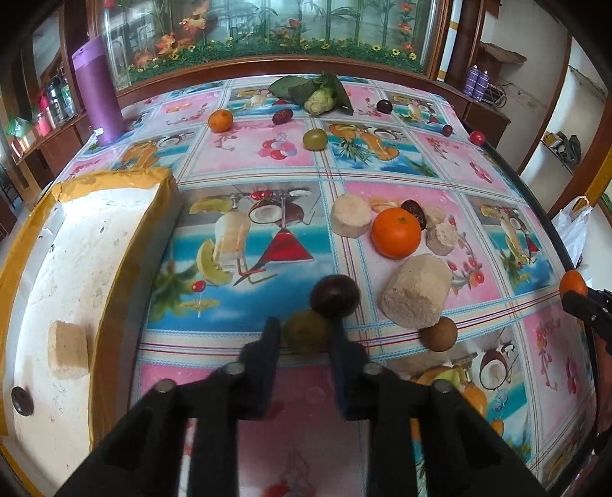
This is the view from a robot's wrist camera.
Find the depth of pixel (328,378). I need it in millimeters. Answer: 114
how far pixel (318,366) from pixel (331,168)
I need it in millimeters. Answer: 174
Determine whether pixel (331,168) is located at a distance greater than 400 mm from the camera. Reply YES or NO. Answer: NO
